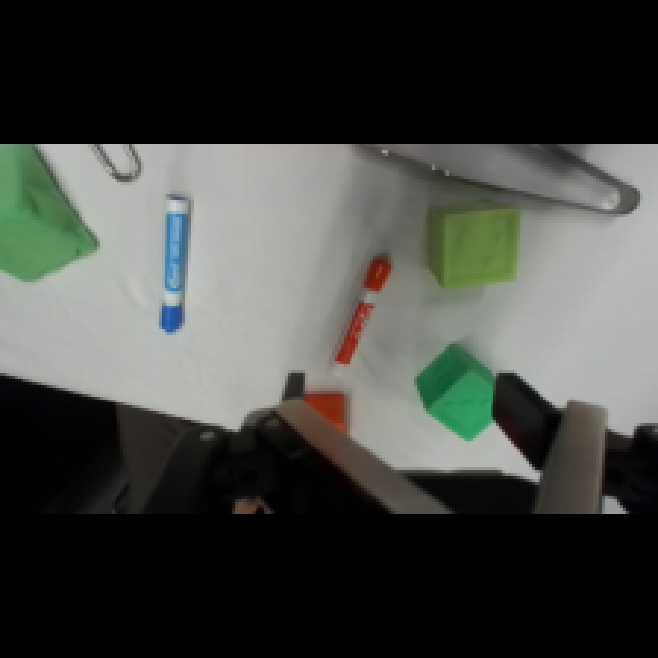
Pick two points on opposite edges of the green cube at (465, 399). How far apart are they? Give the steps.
True size ≈ 7.2 cm
Edges: (431, 365), (489, 423)
Apparent size = sqrt((489 - 431)^2 + (423 - 365)^2) = 82 px
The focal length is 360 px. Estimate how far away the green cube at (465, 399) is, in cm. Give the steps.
Depth = focal length * true size / apparent size = 360 * 7.2 / 82 = 31.6 cm
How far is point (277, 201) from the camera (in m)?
0.296
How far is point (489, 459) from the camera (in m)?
0.405
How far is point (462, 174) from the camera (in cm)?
28.3
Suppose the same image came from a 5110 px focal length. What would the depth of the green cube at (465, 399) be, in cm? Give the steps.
Depth = focal length * true size / apparent size = 5110 * 7.2 / 82 = 448.7 cm
